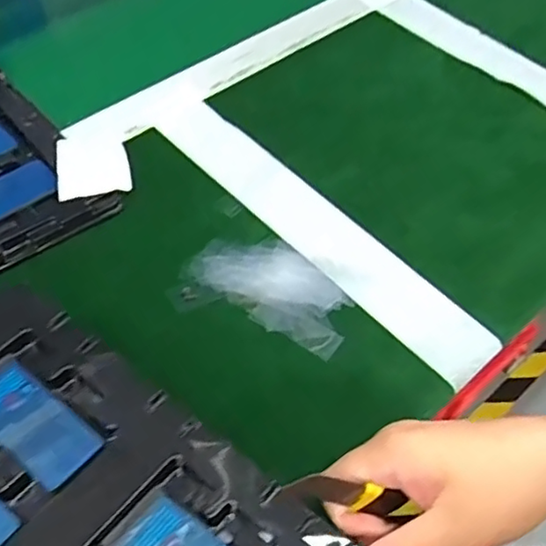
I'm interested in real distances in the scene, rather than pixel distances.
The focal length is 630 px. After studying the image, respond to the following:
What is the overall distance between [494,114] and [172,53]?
71.0 centimetres

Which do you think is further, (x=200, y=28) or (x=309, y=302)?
(x=200, y=28)

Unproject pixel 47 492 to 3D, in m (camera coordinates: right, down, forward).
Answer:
(-0.108, 0.105, 0.284)

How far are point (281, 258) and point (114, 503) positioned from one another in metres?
0.209

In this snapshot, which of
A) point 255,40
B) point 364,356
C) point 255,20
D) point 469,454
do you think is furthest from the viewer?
point 255,20

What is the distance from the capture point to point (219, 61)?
566 millimetres

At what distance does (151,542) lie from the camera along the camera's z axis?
274mm

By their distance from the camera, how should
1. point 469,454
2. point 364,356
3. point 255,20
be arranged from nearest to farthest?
1. point 469,454
2. point 364,356
3. point 255,20

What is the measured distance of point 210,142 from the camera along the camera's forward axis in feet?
1.637

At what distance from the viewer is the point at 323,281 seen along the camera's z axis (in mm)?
428

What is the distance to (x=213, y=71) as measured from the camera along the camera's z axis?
1.827 ft

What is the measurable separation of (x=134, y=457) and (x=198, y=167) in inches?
9.92

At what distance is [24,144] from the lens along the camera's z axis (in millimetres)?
468

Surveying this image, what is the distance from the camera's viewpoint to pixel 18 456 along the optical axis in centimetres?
29.2

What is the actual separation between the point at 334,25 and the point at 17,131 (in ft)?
0.976

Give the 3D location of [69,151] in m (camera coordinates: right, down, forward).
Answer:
(-0.150, -0.088, 0.462)

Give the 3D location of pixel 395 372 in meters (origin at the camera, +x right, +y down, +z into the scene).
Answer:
(0.077, 0.064, 0.403)

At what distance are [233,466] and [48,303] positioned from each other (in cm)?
15.6

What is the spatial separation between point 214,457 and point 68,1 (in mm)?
994

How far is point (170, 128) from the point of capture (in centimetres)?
50.2

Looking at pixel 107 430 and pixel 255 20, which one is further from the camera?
pixel 255 20

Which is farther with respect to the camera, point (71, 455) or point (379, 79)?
point (379, 79)

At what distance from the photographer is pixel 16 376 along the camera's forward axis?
0.319 metres
